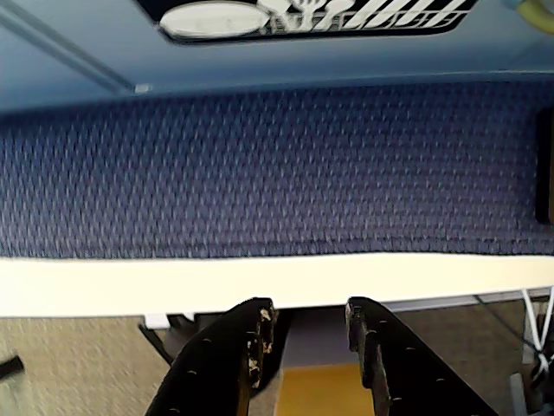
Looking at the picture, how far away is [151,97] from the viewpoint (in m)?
0.323

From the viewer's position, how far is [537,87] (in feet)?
1.047

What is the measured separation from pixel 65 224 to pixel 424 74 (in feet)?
0.743

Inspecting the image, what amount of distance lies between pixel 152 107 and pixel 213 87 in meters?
0.037

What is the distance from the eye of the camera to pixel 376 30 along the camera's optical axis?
247 mm

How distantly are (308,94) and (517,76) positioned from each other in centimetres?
12.0

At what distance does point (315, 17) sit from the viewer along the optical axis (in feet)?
0.754

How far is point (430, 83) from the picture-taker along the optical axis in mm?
321

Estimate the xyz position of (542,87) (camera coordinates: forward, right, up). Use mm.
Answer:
(319, 142, 68)

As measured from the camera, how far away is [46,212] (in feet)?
1.083

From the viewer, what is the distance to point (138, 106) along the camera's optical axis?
1.062 feet

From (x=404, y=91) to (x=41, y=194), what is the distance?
22.2 cm

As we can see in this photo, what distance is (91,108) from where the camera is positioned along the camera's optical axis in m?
0.324

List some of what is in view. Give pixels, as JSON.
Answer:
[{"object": "dark blue textured mat", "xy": [277, 173]}]

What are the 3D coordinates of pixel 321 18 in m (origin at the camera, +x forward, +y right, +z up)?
(0.231, 0.010, 0.077)
